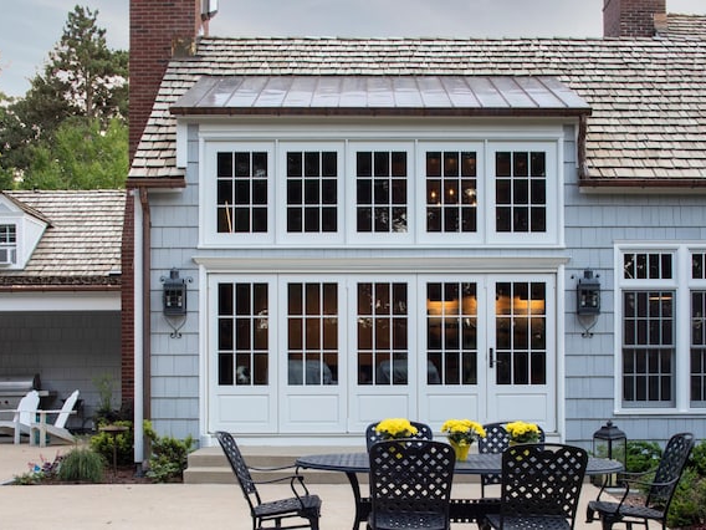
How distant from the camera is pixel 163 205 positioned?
1222 centimetres

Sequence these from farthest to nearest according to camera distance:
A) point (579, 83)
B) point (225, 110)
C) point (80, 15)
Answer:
point (80, 15) > point (579, 83) > point (225, 110)

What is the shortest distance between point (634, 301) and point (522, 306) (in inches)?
57.6

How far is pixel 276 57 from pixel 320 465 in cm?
897

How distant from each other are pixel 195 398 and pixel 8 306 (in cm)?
580

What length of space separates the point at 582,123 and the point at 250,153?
13.9ft

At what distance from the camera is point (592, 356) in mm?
12228

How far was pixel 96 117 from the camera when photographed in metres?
38.4

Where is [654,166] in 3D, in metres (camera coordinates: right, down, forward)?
(3.90, -1.28, 12.41)

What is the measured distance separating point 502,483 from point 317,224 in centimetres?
616

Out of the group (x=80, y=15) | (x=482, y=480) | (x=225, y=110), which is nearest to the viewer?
(x=482, y=480)

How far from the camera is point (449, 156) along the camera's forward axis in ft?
40.8

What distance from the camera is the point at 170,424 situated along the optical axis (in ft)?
39.7

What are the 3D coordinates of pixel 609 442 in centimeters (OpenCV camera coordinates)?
(292, 202, 1093)

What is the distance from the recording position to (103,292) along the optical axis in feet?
53.0

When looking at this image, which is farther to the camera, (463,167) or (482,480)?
(463,167)

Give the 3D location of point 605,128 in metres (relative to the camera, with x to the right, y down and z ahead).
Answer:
(3.46, -1.86, 13.13)

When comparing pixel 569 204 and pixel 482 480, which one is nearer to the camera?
pixel 482 480

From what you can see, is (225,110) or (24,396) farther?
(24,396)

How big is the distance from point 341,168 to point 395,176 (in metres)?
0.71

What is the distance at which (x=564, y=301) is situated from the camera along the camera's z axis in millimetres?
12211

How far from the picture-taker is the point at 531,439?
7429mm

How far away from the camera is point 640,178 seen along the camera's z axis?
12.2 metres
